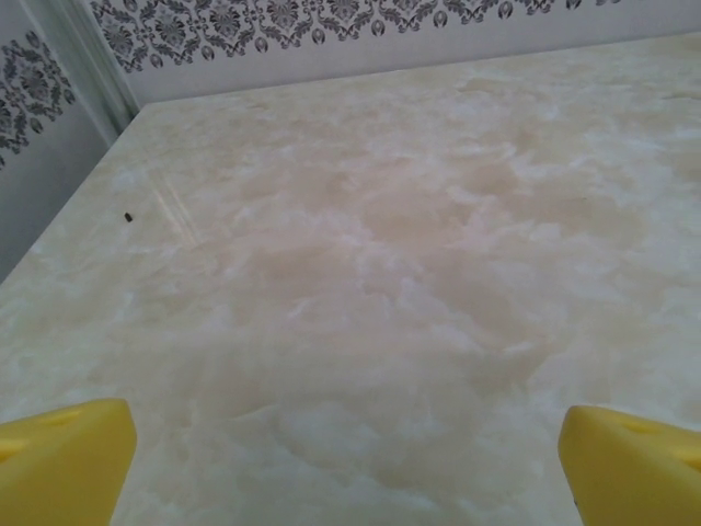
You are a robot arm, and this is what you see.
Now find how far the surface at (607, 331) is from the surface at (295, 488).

I get 0.162 metres.

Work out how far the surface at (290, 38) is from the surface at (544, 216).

About 0.312 metres.

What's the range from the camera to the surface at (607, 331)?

0.205 metres or so.

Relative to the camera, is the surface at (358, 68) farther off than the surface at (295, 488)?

Yes

